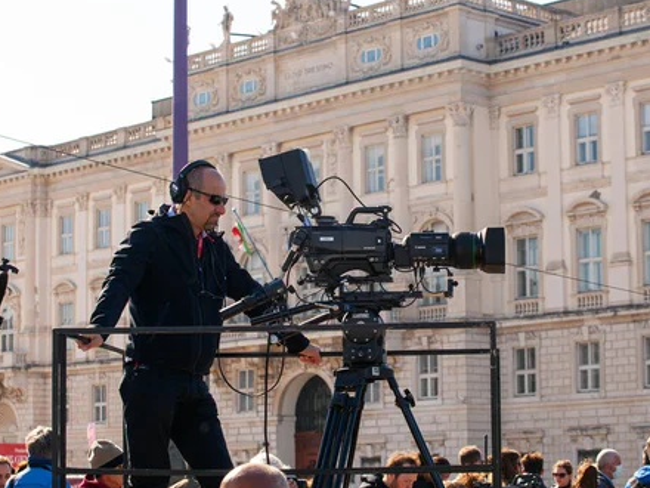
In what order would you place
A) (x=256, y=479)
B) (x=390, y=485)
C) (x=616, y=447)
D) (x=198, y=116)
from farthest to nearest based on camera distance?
(x=198, y=116) → (x=616, y=447) → (x=390, y=485) → (x=256, y=479)

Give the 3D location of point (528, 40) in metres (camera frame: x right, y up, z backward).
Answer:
(5.83, 5.83, -49.18)

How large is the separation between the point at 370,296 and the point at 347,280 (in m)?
0.16

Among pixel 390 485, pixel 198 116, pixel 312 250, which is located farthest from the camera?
pixel 198 116

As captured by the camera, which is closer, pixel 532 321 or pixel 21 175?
pixel 532 321

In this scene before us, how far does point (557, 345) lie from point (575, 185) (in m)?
4.45

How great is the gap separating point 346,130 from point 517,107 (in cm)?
572

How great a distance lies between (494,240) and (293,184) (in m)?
0.91

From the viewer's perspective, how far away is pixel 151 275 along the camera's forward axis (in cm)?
716

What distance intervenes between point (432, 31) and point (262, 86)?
724cm

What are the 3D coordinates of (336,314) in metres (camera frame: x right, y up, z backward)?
(0.05, -0.30, -7.29)

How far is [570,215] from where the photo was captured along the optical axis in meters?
47.4

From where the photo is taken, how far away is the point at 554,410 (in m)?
47.4

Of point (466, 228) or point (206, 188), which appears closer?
point (206, 188)

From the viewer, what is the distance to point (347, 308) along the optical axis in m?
7.15

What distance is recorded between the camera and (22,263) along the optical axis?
64.2 meters

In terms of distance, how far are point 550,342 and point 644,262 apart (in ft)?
12.4

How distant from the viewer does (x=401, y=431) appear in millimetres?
49976

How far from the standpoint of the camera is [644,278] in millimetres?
45629

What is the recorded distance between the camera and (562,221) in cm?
4767

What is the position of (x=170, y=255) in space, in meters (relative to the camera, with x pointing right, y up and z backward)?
(-0.64, -0.05, -7.16)

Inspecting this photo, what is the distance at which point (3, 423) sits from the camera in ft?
212

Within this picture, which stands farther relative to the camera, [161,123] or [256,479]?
[161,123]
